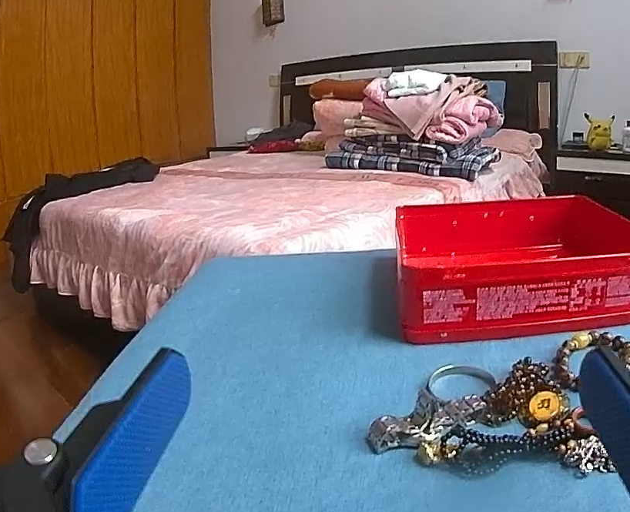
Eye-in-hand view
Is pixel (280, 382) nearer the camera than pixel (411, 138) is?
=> yes
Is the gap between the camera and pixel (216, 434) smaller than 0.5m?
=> yes
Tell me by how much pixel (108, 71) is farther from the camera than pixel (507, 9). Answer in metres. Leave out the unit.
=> 0.84
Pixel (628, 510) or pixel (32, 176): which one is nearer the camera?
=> pixel (628, 510)
